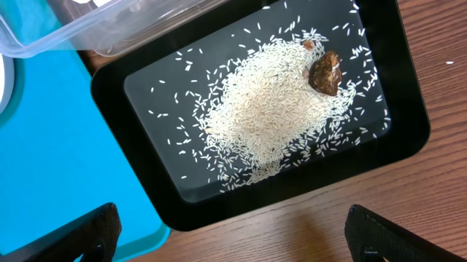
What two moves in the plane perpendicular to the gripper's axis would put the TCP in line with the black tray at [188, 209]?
left 0.052m, down 0.131m

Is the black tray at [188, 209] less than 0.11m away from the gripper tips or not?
nope

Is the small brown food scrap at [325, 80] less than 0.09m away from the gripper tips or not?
nope

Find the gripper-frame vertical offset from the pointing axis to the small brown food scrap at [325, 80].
up 0.026m

